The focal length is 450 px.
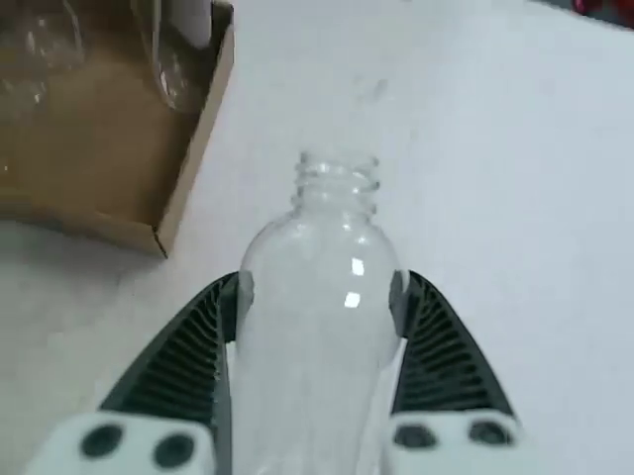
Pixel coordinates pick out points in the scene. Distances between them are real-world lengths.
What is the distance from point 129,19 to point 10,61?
84 millimetres

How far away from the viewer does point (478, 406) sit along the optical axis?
0.085 m

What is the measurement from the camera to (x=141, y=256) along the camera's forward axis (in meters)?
0.286

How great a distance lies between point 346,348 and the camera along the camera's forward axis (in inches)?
4.70

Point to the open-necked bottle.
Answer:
[332,189]

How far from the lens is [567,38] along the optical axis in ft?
1.387

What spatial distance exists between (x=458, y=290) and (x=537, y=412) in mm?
93

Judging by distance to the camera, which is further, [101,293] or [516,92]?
[516,92]

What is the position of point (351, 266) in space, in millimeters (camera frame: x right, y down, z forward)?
(7, 8, 119)

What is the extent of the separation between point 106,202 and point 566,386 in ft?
1.095

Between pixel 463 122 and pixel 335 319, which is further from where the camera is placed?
pixel 463 122

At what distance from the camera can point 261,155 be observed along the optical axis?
0.327 m

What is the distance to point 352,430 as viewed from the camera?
0.127 meters

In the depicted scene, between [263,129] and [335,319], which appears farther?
[263,129]

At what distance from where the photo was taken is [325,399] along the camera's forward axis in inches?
4.84

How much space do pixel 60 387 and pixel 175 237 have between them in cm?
10.8

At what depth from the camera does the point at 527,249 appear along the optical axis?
1.115ft

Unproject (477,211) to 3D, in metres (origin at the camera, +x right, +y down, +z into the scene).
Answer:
(0.116, -0.020, 0.343)
